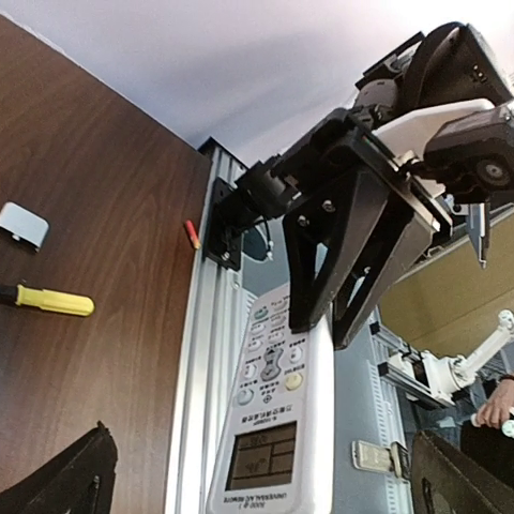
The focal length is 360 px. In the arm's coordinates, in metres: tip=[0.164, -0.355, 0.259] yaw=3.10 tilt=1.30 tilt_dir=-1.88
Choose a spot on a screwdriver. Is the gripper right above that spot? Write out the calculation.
Screwdriver: pixel (19, 295)
Where the gripper would land: (51, 485)
Offset right in the picture ≈ -0.083 m
Offset up in the picture ≈ 0.148 m
Picture right, in the arm's axes = (cos(yaw), sin(yaw)) = (cos(3.10), sin(3.10)) = (-0.999, 0.042)
Picture up, in the arm's axes = (-sin(yaw), cos(yaw)) = (-0.042, -0.999)
Move = offset right × picture right + offset up × picture up = -0.083 × (-0.999, 0.042) + 0.148 × (-0.042, -0.999) = (0.077, -0.151) m
Target = tip + move = (0.164, -0.355) + (0.077, -0.151) = (0.241, -0.506) m
Length of the move = √(0.077² + (-0.151)²) = 0.169 m
Lined up (within 0.02 m)? 0.169 ≥ 0.02, so no
